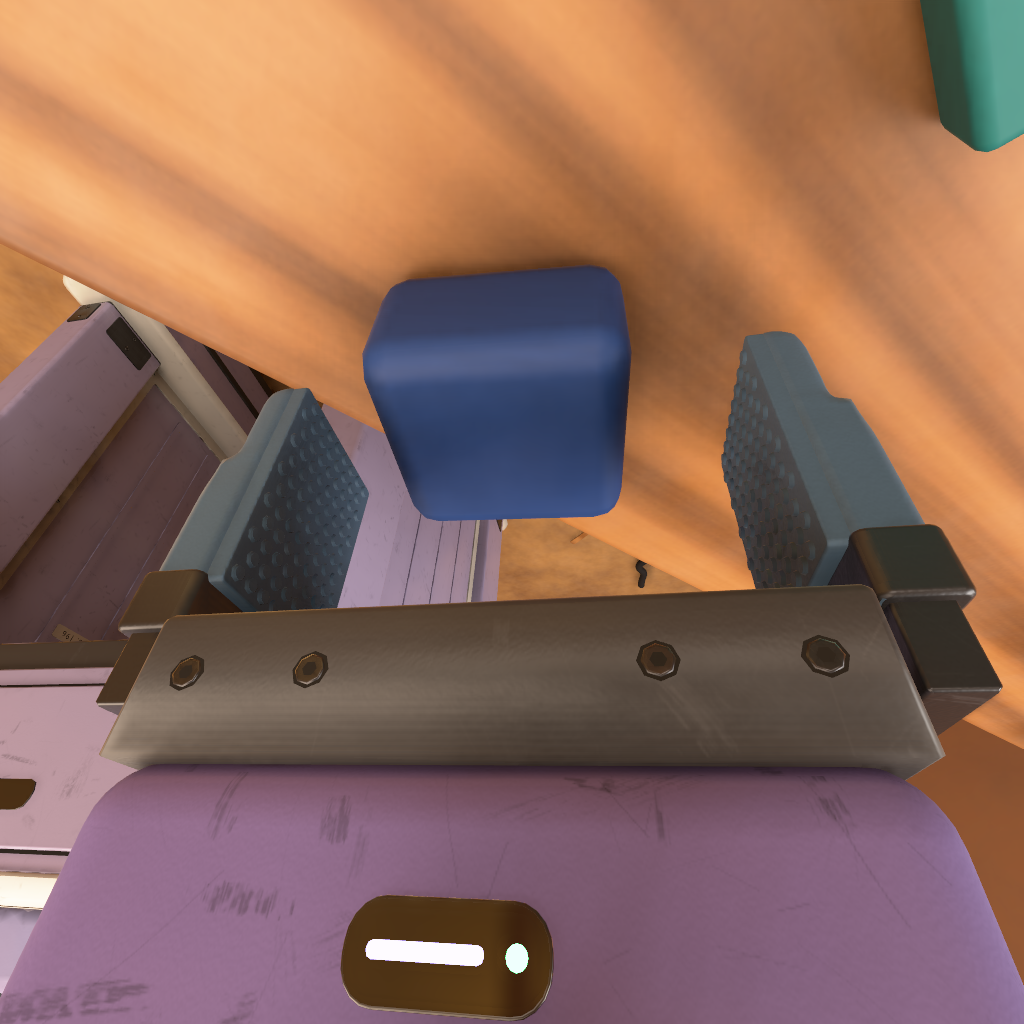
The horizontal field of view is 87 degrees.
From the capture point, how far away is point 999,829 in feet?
5.13

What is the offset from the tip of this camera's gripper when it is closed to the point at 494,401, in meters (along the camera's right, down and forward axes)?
(-0.007, -0.004, -0.012)

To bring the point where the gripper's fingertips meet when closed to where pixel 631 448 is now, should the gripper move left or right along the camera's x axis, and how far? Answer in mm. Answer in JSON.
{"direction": "right", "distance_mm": 37}

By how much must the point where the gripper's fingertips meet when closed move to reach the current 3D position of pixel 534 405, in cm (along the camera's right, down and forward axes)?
(0.2, -0.3, -1.2)

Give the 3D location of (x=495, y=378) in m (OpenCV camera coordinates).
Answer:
(-0.003, -0.028, 0.113)

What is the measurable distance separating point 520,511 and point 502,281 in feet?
0.19

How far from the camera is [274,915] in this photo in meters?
0.05

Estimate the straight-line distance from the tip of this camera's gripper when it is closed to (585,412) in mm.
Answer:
17

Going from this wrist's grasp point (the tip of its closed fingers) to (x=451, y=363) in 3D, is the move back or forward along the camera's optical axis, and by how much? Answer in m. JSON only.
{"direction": "back", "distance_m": 0.018}

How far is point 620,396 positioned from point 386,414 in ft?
0.17

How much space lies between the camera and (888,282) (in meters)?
0.13

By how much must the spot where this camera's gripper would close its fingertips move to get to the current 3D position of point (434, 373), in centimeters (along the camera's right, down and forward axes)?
(-2.0, -0.9, -1.7)

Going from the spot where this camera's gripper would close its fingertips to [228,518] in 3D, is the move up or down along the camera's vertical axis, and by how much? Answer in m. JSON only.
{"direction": "down", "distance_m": 0.022}

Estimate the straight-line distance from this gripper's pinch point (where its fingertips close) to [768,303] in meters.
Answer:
0.07

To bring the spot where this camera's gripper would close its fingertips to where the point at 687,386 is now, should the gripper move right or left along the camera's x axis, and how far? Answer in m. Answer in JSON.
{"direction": "right", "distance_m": 0.048}

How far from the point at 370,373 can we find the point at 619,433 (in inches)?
2.29

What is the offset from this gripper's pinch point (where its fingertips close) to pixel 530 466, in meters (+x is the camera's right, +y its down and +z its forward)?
(0.001, 0.009, 0.003)

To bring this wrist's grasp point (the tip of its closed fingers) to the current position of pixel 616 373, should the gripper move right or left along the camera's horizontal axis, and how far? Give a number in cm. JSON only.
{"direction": "right", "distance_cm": 1.9}

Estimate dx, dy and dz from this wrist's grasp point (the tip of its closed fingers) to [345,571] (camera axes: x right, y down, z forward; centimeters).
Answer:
(-4.5, 3.6, 0.4)

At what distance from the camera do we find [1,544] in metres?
0.66
